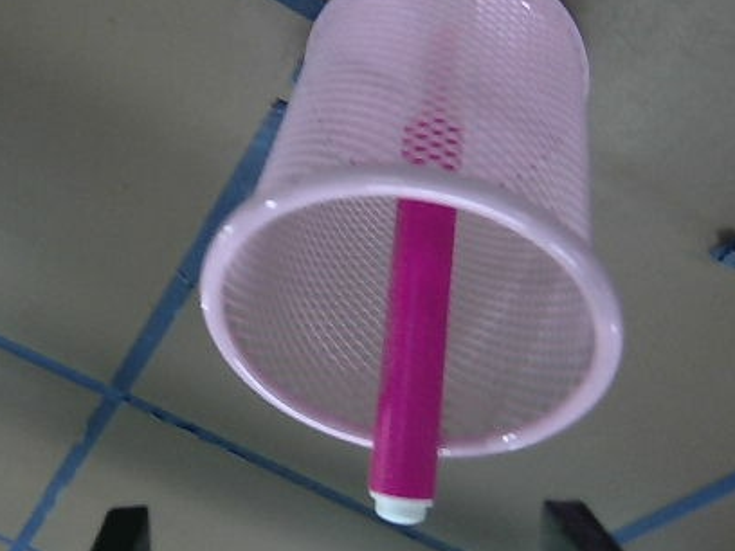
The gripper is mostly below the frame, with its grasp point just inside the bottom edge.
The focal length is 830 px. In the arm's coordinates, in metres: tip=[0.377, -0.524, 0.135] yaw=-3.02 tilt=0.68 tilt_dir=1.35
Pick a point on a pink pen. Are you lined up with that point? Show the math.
Pink pen: pixel (420, 348)
Spot straight below the gripper: (375, 405)
Error right in the image ≈ 0.008 m
Error up in the image ≈ 0.008 m
Image right, in the arm's axes = (cos(yaw), sin(yaw)) = (cos(-3.02), sin(-3.02)) = (-0.993, -0.121)
Image up, in the arm's axes = (-sin(yaw), cos(yaw)) = (0.121, -0.993)
Move = error right * image right + error up * image up = 0.008 * (-0.993, -0.121) + 0.008 * (0.121, -0.993) = (-0.007, -0.009) m
New position = tip + move = (0.377, -0.524) + (-0.007, -0.009) = (0.370, -0.533) m
Length of the move = sqrt((-0.007)^2 + (-0.009)^2) = 0.011 m
Lined up (within 0.02 m)? 0.011 < 0.02, so yes
